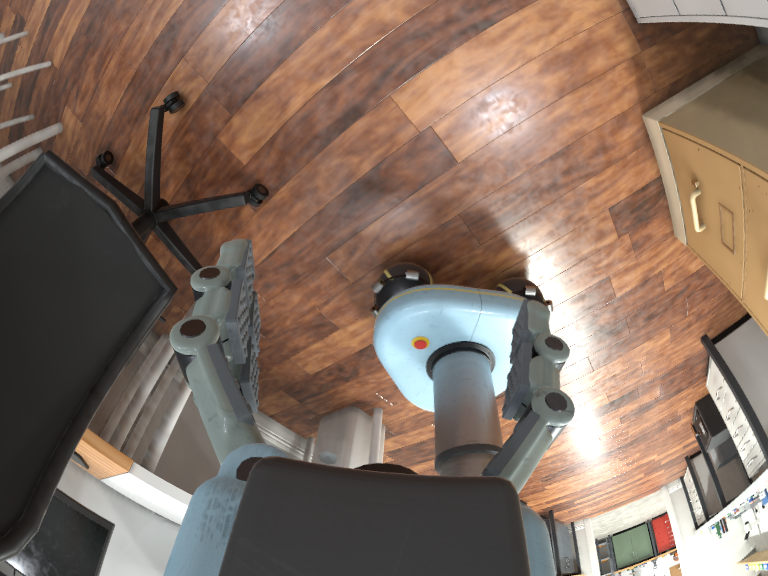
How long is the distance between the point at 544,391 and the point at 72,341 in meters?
0.674

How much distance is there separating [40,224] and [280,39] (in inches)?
26.99

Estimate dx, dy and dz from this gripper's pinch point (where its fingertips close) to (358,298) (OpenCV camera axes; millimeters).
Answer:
(-87, 30, 981)

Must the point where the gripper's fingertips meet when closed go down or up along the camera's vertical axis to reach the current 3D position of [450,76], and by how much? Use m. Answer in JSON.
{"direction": "up", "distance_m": 0.518}

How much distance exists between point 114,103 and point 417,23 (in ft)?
3.131

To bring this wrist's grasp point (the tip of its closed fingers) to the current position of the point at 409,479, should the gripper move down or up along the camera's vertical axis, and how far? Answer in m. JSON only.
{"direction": "down", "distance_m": 0.016}

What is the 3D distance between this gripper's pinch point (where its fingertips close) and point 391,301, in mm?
715

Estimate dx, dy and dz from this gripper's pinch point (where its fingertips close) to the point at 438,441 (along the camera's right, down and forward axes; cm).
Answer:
(12.1, 34.0, 55.3)

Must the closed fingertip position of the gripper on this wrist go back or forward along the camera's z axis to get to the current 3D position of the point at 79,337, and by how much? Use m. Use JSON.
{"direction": "forward", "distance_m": 0.274}

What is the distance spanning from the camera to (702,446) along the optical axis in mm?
1508

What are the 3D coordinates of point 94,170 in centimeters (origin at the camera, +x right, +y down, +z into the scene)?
(-94.1, -38.2, 76.4)

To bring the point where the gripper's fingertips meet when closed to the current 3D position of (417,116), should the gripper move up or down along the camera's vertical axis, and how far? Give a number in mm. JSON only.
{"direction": "up", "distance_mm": 434}

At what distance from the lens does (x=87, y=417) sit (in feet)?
1.244

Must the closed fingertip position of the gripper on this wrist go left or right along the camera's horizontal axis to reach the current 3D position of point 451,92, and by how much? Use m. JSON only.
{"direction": "right", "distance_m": 0.164}

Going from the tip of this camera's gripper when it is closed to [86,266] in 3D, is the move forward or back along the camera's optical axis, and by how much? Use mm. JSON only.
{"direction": "forward", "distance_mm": 306}

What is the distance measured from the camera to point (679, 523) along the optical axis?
7.004 feet

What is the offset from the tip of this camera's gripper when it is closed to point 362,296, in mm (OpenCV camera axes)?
(-73, 23, 975)

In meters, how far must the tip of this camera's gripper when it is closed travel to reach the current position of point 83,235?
0.647

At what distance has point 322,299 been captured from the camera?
1.141 meters

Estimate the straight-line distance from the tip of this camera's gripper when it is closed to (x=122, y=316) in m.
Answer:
0.610
